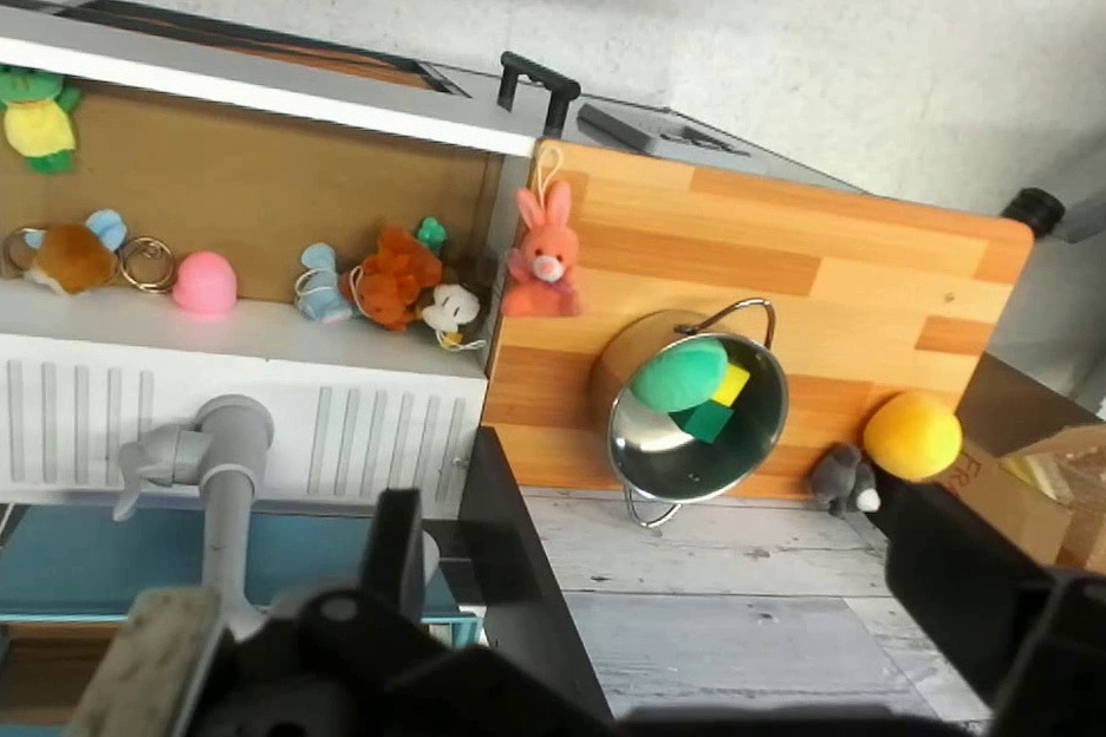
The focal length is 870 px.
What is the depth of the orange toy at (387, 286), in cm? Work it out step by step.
Real span ~ 6.3 cm
Edge pixels: (364, 316), (422, 244)
Span in pixels = sqrt((422 - 364)**2 + (316 - 244)**2) = 92 px
Distance = focal length * real span / span in pixels = 870 * 6.3 / 92 = 59.6 cm
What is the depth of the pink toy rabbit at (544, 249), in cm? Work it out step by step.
Real span ~ 4.1 cm
Edge pixels: (514, 249), (578, 249)
Span in pixels = 578 - 514 = 64 px
Distance = focal length * real span / span in pixels = 870 * 4.1 / 64 = 55.7 cm
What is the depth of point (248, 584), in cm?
45.2
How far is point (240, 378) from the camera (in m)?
0.542
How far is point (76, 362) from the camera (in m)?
0.517
